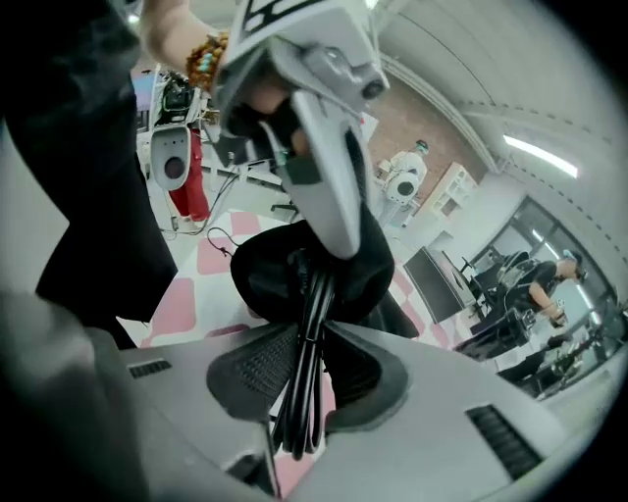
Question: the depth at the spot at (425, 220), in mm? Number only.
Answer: 2759

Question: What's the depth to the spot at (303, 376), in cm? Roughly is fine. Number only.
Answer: 9

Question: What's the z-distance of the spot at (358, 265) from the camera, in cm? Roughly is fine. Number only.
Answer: 9

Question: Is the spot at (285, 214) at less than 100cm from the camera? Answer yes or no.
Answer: no

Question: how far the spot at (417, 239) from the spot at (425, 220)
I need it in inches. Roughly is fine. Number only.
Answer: 18

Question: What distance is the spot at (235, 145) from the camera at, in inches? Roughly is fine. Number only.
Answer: 4

